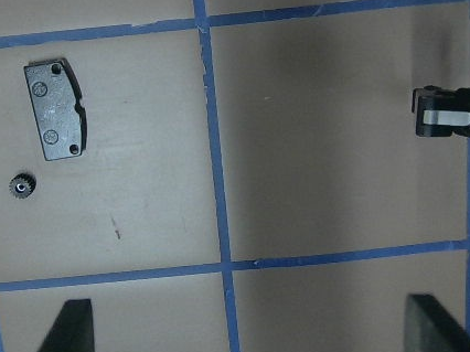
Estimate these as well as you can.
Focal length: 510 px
Q1. State whether the small black toothed bearing gear appears left or right of the gripper.
A1. Left.

Q2. After going 10 centimetres forward, am I still short of the small black toothed bearing gear?
A2. Yes.

